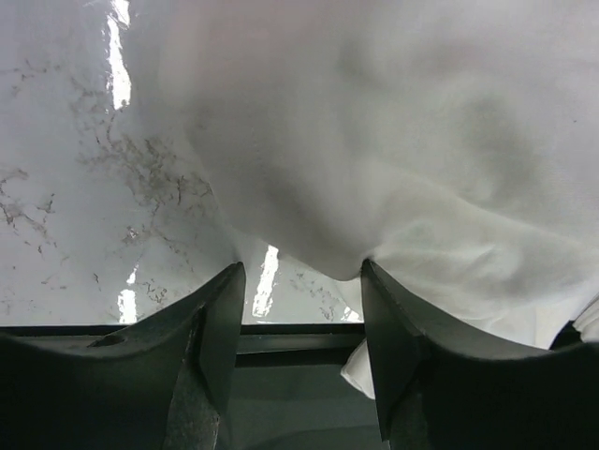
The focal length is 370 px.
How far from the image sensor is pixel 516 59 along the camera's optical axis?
116mm

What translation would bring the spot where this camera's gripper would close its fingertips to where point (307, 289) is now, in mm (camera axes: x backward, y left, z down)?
(-20, -3, 10)

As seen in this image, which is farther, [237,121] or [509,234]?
[509,234]

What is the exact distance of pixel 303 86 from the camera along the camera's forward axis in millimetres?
106

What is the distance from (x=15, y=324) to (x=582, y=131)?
230 mm

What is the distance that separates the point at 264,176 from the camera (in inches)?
4.67

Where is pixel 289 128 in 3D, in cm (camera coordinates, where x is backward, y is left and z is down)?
(-11.1, 0.5, -3.0)

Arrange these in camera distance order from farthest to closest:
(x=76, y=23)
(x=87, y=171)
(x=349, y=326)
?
(x=349, y=326)
(x=87, y=171)
(x=76, y=23)

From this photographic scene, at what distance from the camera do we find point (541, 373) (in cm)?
4.2

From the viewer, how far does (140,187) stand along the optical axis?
0.401ft

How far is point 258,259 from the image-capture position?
152 millimetres

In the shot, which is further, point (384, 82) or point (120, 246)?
point (120, 246)

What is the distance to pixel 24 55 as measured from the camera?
0.308 ft

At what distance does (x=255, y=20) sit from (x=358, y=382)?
0.603ft

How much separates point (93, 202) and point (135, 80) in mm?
44

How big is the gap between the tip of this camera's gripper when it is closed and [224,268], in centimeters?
3.2

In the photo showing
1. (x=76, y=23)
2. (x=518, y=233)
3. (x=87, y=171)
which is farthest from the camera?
(x=518, y=233)

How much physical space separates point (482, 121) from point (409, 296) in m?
0.066

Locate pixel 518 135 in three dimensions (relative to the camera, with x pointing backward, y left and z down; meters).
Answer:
(-0.126, -0.074, -0.032)

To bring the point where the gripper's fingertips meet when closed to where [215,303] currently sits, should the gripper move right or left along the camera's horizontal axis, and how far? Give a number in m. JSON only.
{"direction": "left", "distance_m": 0.024}

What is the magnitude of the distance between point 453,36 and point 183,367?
115mm

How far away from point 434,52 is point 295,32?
0.140 feet

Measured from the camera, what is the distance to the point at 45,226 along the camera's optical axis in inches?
4.84

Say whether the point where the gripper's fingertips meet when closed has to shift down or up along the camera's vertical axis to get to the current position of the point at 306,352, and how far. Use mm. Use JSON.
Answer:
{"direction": "down", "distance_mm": 50}

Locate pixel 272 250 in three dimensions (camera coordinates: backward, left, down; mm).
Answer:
(-151, 13, 10)

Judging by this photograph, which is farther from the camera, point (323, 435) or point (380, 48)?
point (323, 435)

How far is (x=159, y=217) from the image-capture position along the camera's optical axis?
0.428ft
